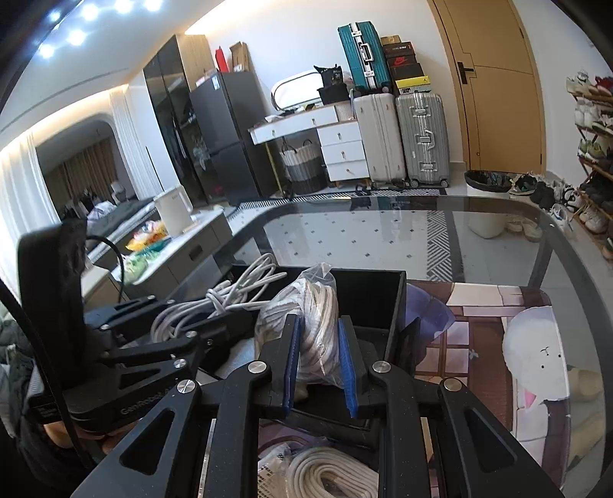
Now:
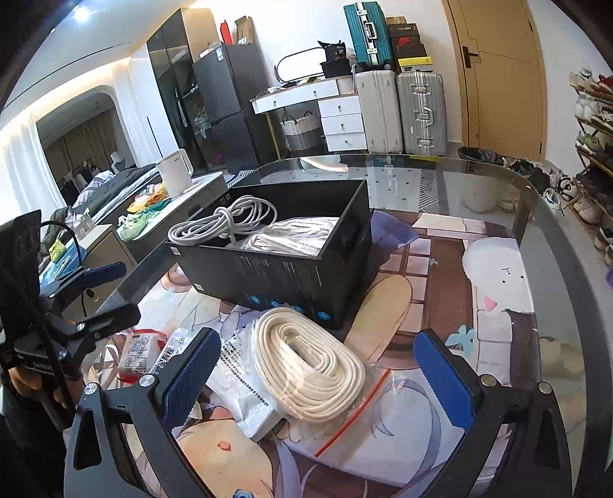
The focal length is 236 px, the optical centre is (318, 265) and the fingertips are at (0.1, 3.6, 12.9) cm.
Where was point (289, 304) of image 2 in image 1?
[321, 436]
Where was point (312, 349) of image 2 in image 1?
[352, 489]
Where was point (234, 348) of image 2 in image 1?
[262, 478]
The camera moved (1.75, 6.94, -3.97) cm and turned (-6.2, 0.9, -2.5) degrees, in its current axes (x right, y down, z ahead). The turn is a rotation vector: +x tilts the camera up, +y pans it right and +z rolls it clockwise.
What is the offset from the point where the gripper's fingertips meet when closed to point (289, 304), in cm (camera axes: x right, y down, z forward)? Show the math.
In image 1: (321, 436)
Lens distortion: too large to triangulate
Depth by eye ≈ 17.9 cm
Right of the camera = (x − centre x) × depth ÷ focal length = (289 − 318) × 17.9 ÷ 236 = -2.2 cm
Down from the camera = (y − centre y) × depth ÷ focal length = (304 − 265) × 17.9 ÷ 236 = 3.0 cm
Offset = (right, down, depth) − fingertips = (-2.2, 3.0, 17.9) − (0.1, 3.6, 12.9) = (-2.3, -0.6, 5.0) cm
Would closing now pinch that exact spot? no
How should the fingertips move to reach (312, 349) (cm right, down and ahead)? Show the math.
In image 1: (352, 489)
Lens distortion: too large to triangulate
Depth by eye ≈ 14.2 cm
Right of the camera ≈ -0.4 cm
Down from the camera ≈ 5.3 cm
Offset = (right, down, depth) − fingertips = (-0.4, 5.3, 14.2) − (0.1, 3.6, 12.9) = (-0.5, 1.7, 1.3) cm
Would closing now pinch that exact spot? no
